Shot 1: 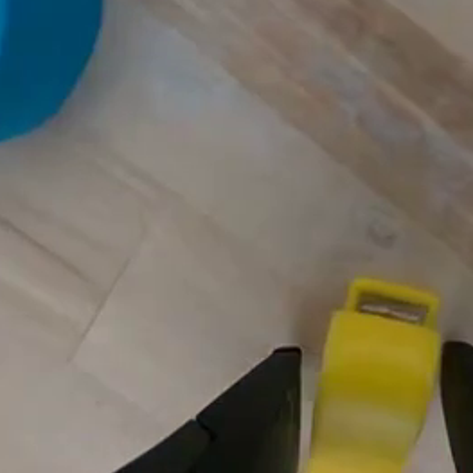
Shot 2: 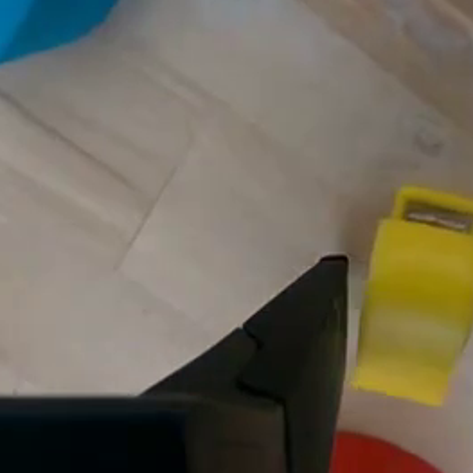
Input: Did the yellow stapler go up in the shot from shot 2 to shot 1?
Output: no
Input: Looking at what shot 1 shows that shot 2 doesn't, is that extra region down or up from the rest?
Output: up
